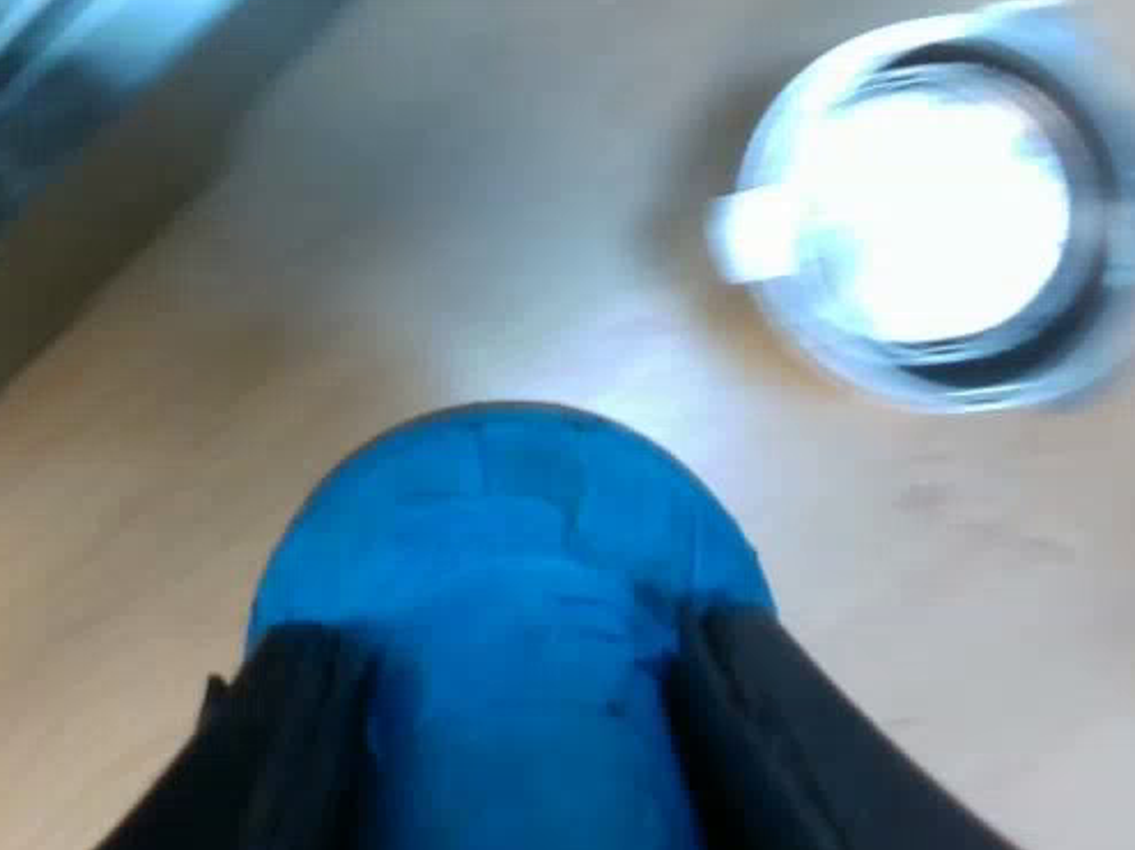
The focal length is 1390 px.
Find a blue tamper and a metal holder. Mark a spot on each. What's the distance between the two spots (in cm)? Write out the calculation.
Blue tamper: at (508, 524), depth ≈ 12.0 cm
Metal holder: at (922, 203), depth ≈ 23.2 cm
Difference in the image plane ≈ 8.5 cm
Depth difference = 23.2 - 12.0 = 11.2 cm
Straight-line distance = √(difference in the image plane² + depth difference²) = √(8.5² + 11.2²) = 14.1 cm
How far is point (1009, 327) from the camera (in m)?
0.221
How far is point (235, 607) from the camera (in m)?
0.246
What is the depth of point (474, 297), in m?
0.248
